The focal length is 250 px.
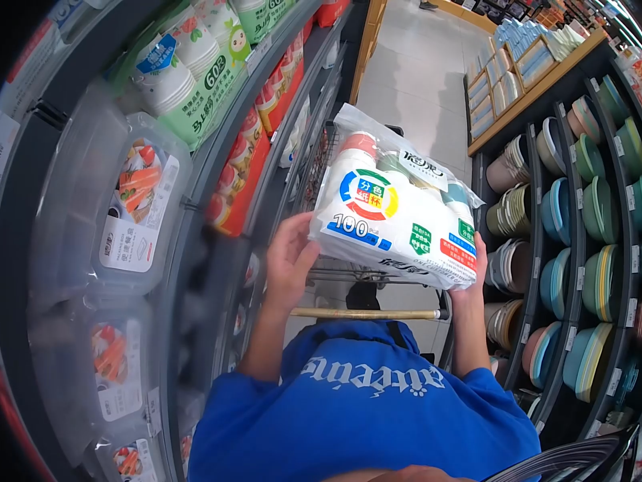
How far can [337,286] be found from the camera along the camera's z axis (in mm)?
1611

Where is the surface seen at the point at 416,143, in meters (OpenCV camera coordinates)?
(0.792, -0.835, 1.870)

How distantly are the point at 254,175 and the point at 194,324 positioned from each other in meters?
0.43

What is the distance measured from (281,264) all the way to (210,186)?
169 mm

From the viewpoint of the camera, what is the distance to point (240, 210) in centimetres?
59.4

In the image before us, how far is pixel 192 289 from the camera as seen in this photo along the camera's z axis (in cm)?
60.8

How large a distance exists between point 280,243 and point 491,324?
62.02 inches

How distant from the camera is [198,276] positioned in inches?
23.86

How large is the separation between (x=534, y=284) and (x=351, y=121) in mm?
1262

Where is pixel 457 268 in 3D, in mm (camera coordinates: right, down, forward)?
(205, 41, 331)

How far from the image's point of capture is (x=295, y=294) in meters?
0.33

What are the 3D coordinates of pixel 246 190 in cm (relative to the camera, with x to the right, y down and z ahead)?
(-18.8, -12.7, 59.0)

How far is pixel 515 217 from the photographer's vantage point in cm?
120.5

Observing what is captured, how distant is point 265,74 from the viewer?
382mm

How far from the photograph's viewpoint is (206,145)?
0.34 metres

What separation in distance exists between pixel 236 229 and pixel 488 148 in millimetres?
1925

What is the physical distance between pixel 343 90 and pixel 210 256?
1.48 metres

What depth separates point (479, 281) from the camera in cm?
38.5
